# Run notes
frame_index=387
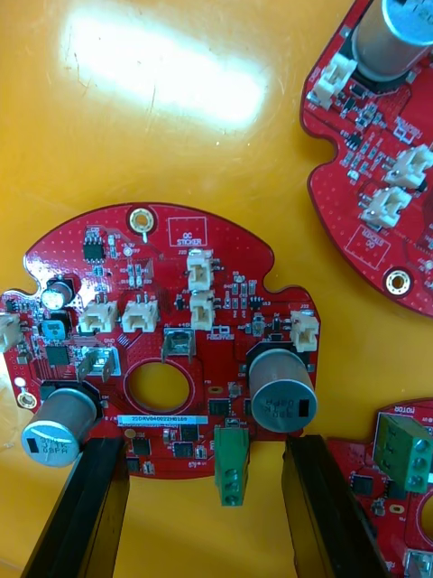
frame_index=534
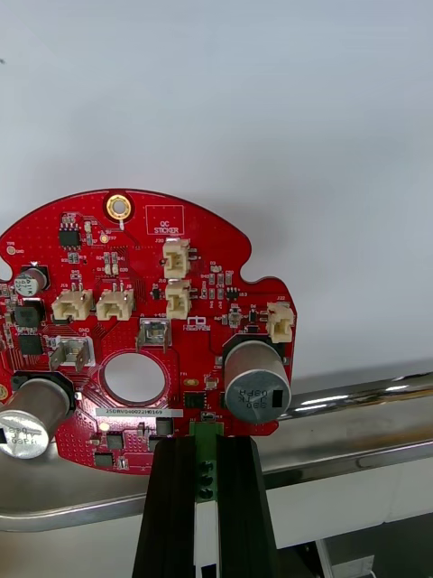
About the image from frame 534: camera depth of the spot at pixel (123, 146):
120 mm
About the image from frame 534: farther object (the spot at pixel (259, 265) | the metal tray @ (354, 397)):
The metal tray @ (354, 397)
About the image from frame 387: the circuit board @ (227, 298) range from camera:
94 mm
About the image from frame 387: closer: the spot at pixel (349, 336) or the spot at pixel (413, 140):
The spot at pixel (413, 140)
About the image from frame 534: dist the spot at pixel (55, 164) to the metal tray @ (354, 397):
169 mm
